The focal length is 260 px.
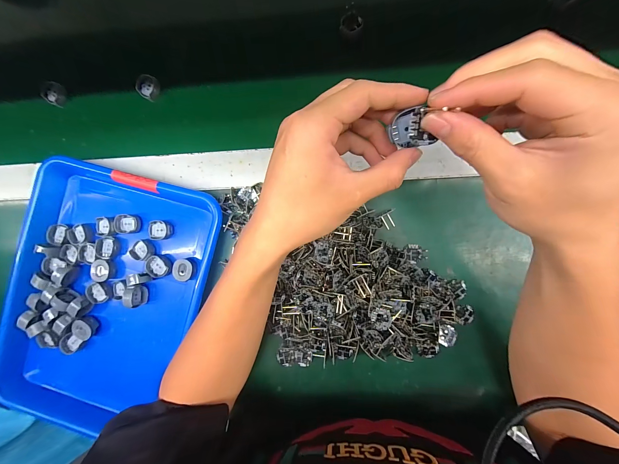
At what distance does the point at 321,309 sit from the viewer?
0.30m

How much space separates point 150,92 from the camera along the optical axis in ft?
1.16

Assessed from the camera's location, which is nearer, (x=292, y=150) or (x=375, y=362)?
(x=292, y=150)

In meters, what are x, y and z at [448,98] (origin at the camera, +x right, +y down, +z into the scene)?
(0.074, -0.071, 0.138)

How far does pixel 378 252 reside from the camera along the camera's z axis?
296 mm

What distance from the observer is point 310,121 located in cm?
14.5

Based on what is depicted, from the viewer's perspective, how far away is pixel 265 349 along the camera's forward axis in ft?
1.08

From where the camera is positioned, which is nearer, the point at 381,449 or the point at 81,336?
the point at 381,449

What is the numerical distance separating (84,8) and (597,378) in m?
1.54

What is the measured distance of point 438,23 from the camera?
49.9 cm

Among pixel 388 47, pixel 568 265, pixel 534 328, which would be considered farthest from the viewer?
pixel 388 47

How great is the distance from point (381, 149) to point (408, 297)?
17.4 cm

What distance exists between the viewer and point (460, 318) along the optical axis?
0.31m

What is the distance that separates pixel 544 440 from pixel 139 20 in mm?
1522

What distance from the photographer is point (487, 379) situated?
1.007ft

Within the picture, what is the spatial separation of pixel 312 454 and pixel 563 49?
1.059ft

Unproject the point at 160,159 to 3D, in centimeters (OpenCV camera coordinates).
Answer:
(-19.7, -9.6, 34.4)

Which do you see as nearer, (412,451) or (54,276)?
(412,451)

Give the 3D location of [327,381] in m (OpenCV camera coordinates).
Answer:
(0.022, 0.189, 0.329)

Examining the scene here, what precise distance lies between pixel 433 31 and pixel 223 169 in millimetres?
504

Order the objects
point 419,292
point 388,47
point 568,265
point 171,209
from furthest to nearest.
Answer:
point 388,47 → point 171,209 → point 419,292 → point 568,265

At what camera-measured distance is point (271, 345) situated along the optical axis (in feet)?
1.09
